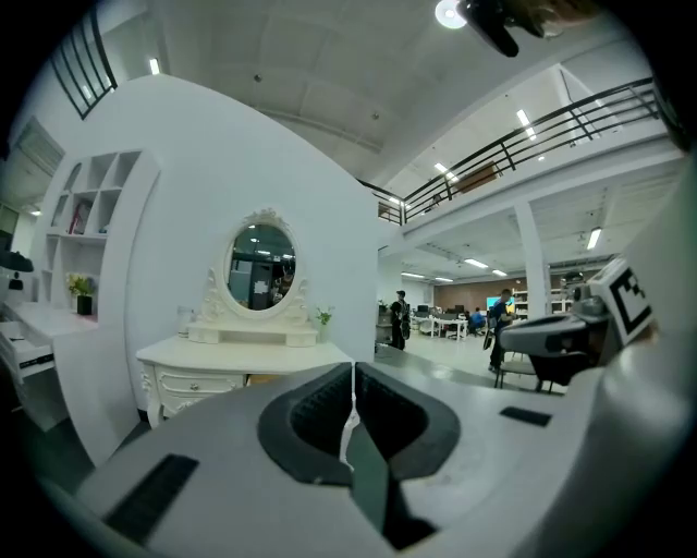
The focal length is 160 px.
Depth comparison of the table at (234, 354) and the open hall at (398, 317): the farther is the open hall.
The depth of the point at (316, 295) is 1.11 meters.
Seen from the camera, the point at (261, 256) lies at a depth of 0.99 meters.
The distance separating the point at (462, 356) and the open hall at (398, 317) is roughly 1.68 meters.
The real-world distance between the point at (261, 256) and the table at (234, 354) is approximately 0.62 meters.
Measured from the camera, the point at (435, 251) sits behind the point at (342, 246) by 2.71 meters.
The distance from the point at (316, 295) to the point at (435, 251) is 3.84 meters.
